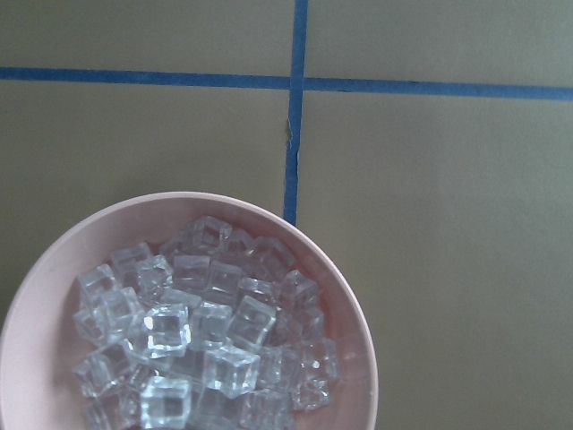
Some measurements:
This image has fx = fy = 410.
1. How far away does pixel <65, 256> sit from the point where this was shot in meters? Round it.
about 0.23 m
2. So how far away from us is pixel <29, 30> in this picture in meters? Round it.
about 0.33 m
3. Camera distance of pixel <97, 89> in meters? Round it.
about 0.33 m
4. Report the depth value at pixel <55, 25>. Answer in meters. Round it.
about 0.33 m
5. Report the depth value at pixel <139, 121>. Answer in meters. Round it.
about 0.32 m
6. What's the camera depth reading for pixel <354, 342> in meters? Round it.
about 0.23 m
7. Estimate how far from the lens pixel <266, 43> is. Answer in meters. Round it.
about 0.32 m
